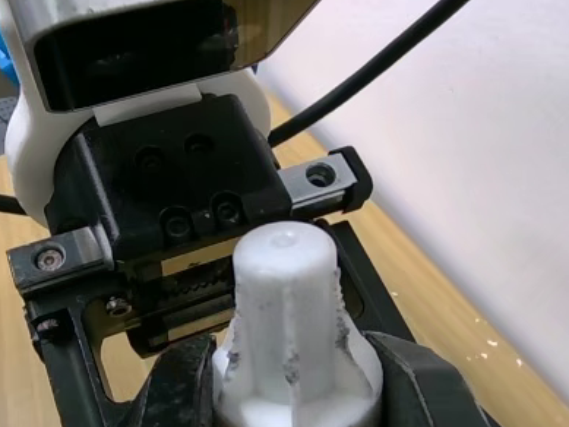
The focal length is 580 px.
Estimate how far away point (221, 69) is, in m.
0.109
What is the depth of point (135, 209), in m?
0.115
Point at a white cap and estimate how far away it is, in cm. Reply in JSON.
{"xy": [297, 373], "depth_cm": 7.6}
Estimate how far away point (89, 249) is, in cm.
12.3
